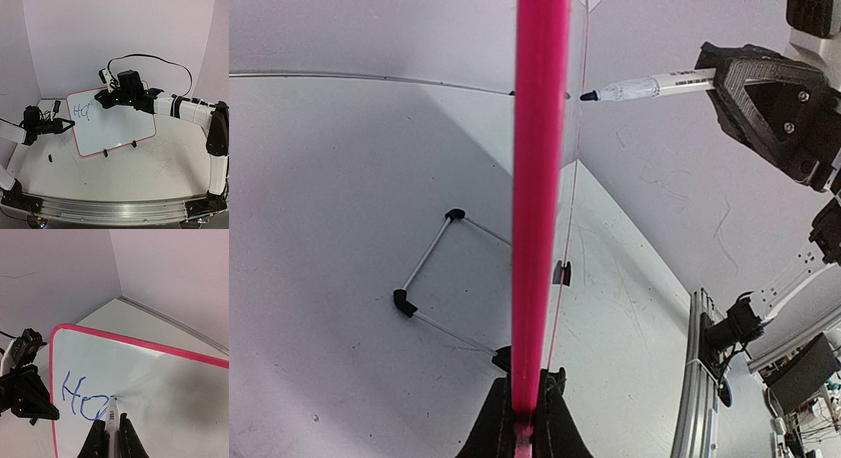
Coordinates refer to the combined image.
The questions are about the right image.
Question: Does the gap between the lens and point <792, 108> exceed 10 cm? Answer yes or no.
Answer: yes

Question: Does the gap between the lens and the marker at pixel <641, 89> exceed 6 cm? Answer yes or no.
Answer: yes

Question: Does the gap between the lens and point <558, 269> exceed 80 cm? Answer yes or no.
Answer: no

Question: Does the gap between the lens and point <309, 265> exceed 10 cm? Answer yes or no.
Answer: yes

Question: Does the gap between the lens and point <739, 76> exceed 7 cm? Answer yes or no.
Answer: yes

Question: Does the gap between the lens and point <752, 234> exceed 90 cm? Answer yes or no.
Answer: no

Question: which one closer to camera, point <691, 356> or point <358, 282>?
Answer: point <358, 282>

Question: distance the marker at pixel <641, 89> and point <358, 282>
Answer: 25.0 cm

